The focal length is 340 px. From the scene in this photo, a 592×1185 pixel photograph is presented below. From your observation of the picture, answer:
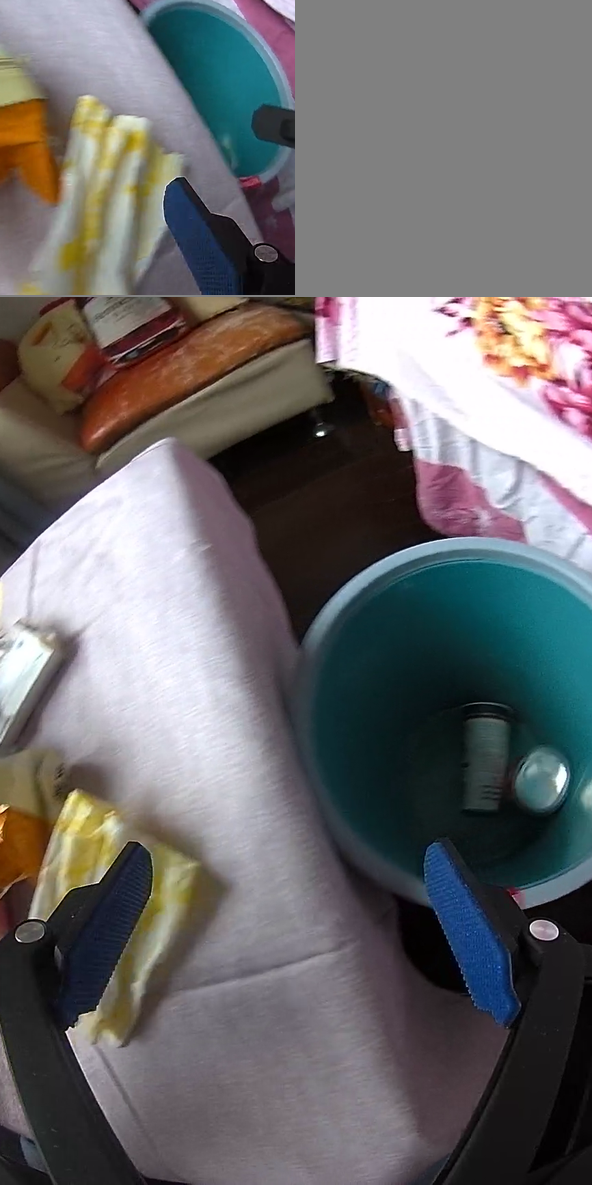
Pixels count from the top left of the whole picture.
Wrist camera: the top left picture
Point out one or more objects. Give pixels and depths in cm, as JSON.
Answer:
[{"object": "yellow-and-white wrapper", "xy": [100, 231], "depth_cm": 17.3}]

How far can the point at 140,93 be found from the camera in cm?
24.6

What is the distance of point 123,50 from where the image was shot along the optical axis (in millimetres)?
251

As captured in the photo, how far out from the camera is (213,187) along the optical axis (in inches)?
9.78

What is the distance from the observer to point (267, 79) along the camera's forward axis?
0.444 meters

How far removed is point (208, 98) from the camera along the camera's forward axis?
535 millimetres

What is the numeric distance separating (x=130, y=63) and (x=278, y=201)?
420mm

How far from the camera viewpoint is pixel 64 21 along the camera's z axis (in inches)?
9.32

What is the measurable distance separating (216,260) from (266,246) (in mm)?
14

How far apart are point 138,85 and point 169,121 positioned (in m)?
0.034

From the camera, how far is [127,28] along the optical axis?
0.260 metres

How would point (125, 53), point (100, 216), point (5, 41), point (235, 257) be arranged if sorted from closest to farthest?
point (235, 257), point (100, 216), point (5, 41), point (125, 53)

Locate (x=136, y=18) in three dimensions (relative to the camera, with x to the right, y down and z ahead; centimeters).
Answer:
(-0.6, -10.4, 26.8)

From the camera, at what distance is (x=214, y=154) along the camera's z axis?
10.17 inches

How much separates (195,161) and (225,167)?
0.029 metres

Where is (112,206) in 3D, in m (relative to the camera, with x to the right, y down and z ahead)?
(-0.017, 0.031, 0.180)

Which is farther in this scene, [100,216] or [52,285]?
[100,216]

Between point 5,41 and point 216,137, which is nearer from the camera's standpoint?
point 5,41
